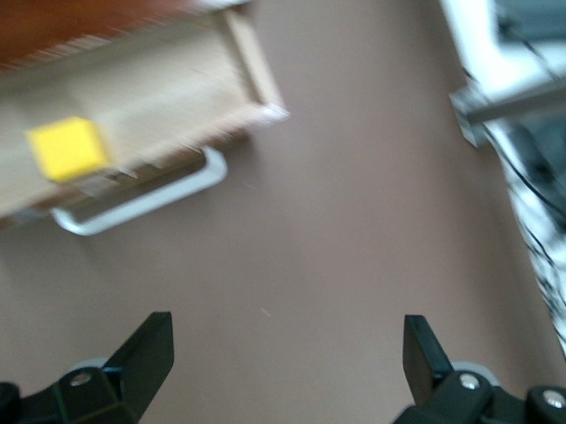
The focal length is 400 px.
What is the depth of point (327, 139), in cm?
60.9
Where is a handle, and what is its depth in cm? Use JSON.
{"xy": [144, 202], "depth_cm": 54.5}
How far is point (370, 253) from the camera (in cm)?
62.4
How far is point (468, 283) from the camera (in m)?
0.666
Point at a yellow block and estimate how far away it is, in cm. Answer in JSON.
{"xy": [67, 148], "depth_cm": 37.0}
